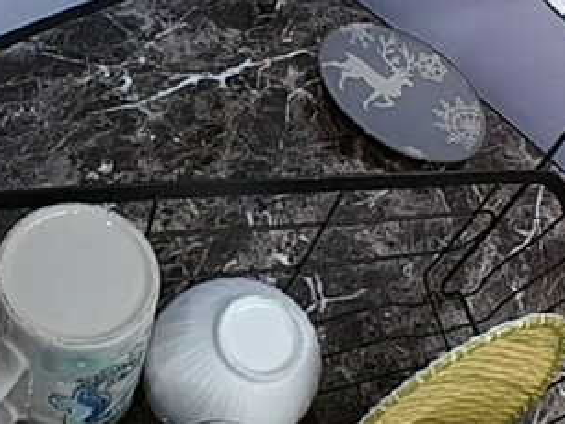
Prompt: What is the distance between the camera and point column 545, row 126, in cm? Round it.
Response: ~80 cm

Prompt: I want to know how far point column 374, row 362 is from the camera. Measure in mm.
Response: ~491 mm

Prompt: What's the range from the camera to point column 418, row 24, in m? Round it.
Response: ~0.85 m

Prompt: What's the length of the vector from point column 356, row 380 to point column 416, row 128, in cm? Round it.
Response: ~30 cm

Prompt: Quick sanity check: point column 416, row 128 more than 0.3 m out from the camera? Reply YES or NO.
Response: YES

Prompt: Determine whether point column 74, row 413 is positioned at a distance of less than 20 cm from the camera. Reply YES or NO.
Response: NO

